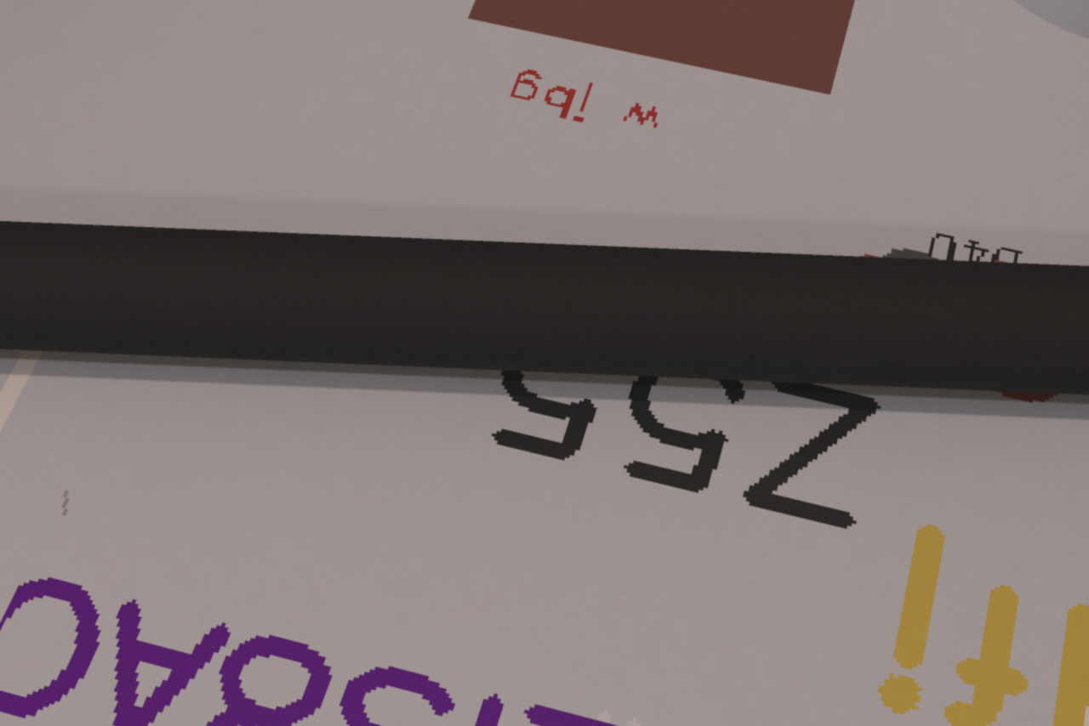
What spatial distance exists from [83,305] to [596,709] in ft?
0.394

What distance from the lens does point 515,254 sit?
1.184ft

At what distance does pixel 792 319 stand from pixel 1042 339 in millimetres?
46

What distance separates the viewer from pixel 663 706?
33.6 cm

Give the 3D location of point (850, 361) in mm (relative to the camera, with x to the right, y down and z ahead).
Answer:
(57, 0, 359)

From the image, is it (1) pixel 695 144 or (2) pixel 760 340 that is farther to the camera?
(1) pixel 695 144

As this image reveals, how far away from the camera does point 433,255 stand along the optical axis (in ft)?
1.182

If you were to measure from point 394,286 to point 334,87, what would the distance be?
7.9 centimetres

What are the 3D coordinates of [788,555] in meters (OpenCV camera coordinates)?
(0.045, 0.035, 0.354)

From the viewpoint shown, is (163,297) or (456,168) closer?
(163,297)

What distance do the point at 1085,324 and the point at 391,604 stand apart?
13.7 centimetres

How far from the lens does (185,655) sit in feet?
1.116

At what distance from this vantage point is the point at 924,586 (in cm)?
35.1

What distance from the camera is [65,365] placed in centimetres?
37.6

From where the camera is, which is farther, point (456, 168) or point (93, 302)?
point (456, 168)

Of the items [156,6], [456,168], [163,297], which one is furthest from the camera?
[156,6]

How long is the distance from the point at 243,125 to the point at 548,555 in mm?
123

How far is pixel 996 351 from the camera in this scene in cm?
35.7

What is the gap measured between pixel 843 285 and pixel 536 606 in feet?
0.269

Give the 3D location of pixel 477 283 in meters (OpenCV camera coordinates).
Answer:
(-0.012, -0.015, 0.357)

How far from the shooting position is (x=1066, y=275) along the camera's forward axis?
36.1 cm

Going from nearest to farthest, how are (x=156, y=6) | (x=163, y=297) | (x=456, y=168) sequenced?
(x=163, y=297), (x=456, y=168), (x=156, y=6)

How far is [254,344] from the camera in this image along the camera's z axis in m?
0.362
